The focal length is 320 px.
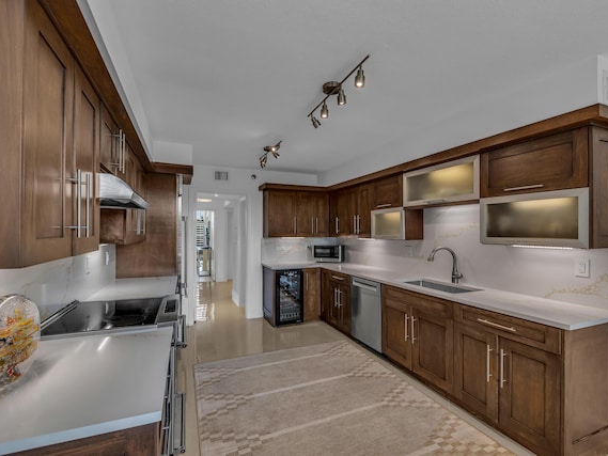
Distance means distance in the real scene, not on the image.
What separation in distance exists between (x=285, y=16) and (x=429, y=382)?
313cm

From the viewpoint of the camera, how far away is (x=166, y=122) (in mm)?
3116

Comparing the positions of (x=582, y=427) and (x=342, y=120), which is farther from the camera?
(x=342, y=120)

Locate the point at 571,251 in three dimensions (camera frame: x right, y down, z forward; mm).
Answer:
(2005, 175, 2357)

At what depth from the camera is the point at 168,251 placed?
3749 millimetres

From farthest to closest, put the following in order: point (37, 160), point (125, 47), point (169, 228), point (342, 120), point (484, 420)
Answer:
point (169, 228), point (342, 120), point (484, 420), point (125, 47), point (37, 160)

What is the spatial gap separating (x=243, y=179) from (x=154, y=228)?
1883mm

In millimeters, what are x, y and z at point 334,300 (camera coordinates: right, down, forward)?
(456, 1065, 4635)

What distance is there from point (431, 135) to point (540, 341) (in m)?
2.12

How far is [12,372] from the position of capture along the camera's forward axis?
115cm

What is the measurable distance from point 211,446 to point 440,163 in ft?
10.1

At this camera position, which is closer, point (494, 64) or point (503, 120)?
point (494, 64)

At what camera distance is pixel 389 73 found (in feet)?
7.13

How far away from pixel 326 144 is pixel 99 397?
3.42 metres

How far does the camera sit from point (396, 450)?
7.02ft

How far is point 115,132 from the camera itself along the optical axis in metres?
2.05

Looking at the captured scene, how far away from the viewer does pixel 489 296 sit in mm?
2647

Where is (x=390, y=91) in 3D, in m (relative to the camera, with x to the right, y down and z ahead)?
(0.67, -1.07, 2.45)

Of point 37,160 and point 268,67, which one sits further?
point 268,67

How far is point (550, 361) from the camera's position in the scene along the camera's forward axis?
196 centimetres

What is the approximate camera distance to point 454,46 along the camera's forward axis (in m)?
1.86

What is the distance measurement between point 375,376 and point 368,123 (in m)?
2.55

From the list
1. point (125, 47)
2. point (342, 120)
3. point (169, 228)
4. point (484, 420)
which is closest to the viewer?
point (125, 47)
